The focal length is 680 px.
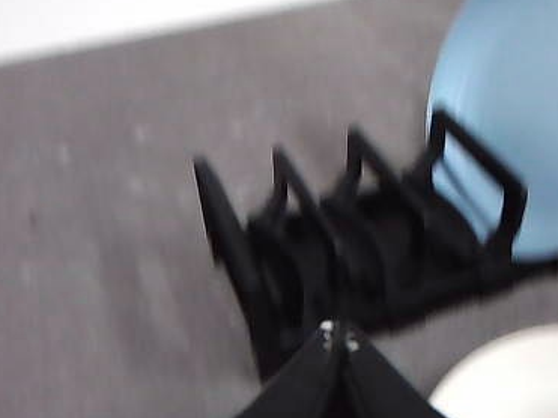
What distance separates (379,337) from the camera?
0.406 m

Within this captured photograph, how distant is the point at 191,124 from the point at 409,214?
0.925ft

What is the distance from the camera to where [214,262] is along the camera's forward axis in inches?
18.46

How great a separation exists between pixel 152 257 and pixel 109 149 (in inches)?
5.88

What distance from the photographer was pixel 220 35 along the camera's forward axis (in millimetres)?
743

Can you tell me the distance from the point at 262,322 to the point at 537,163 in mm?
211

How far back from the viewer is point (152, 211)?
0.520 metres

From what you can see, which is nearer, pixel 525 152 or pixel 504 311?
pixel 504 311

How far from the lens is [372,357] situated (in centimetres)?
11.4

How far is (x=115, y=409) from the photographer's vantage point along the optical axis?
1.263ft

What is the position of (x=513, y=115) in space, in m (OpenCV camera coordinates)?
(0.161, -0.065, 0.458)

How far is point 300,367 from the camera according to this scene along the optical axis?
0.110 m

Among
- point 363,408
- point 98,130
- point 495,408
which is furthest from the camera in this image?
point 98,130

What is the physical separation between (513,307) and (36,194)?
0.364 meters

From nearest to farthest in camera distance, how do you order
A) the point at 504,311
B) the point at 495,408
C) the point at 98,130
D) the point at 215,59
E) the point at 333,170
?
the point at 495,408, the point at 504,311, the point at 333,170, the point at 98,130, the point at 215,59

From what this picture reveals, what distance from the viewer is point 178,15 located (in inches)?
30.00

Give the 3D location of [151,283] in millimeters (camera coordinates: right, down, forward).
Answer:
(-84, 49, 460)

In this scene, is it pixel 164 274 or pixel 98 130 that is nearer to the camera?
pixel 164 274

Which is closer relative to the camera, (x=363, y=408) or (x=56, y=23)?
(x=363, y=408)

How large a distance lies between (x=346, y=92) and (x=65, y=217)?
10.73 inches

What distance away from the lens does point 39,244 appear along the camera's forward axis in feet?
1.641

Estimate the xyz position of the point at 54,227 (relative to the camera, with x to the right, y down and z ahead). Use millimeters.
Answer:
(-161, 14, 513)

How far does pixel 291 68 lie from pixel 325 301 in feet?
1.127
